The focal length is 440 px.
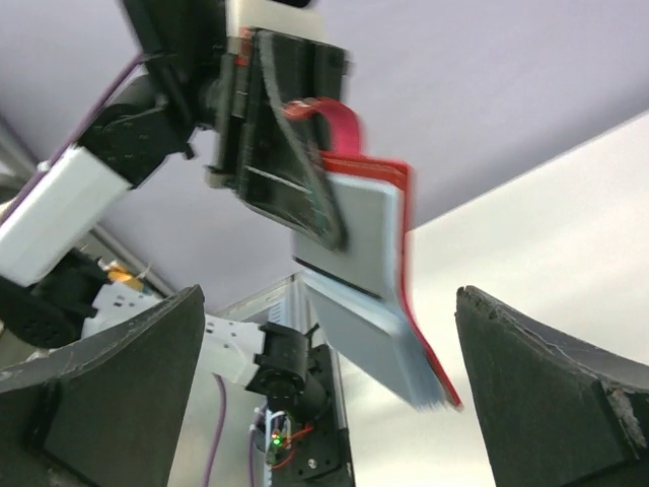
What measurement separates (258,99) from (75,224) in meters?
0.24

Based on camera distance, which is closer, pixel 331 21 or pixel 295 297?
pixel 331 21

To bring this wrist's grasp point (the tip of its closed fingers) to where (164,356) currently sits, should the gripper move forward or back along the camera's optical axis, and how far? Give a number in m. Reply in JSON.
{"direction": "back", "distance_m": 0.036}

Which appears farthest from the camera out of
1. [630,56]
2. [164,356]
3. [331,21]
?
[630,56]

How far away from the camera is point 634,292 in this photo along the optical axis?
1.629 feet

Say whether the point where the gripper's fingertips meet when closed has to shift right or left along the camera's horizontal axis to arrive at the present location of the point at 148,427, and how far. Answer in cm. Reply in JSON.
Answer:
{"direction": "left", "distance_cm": 4.4}

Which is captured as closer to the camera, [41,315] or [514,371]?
[514,371]

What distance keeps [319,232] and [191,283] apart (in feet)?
2.30

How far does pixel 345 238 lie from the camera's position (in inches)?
9.04

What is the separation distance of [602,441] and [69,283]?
0.50 m

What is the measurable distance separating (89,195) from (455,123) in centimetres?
56.1

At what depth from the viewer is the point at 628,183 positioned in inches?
24.00

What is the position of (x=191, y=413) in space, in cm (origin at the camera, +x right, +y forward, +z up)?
(-22.8, 75.1, -29.0)

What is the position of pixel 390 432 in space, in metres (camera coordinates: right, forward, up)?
(0.082, 0.533, -0.232)

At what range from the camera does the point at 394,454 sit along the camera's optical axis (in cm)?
51.2

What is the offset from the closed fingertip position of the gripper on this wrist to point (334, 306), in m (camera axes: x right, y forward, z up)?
(0.004, 0.109, -0.020)

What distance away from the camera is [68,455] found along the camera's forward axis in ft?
0.24

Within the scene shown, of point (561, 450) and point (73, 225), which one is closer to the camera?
point (561, 450)

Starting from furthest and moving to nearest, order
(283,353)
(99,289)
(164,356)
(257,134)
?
(283,353), (99,289), (257,134), (164,356)

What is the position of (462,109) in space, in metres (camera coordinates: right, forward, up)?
(0.224, 0.703, 0.217)

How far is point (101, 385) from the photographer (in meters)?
0.08

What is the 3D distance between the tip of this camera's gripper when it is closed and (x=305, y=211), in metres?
0.10

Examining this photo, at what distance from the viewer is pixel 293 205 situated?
0.837 feet

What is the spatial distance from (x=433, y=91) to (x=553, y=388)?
0.67m

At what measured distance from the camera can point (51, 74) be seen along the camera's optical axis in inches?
24.97

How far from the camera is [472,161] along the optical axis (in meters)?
0.76

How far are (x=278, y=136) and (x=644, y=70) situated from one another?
71.8 centimetres
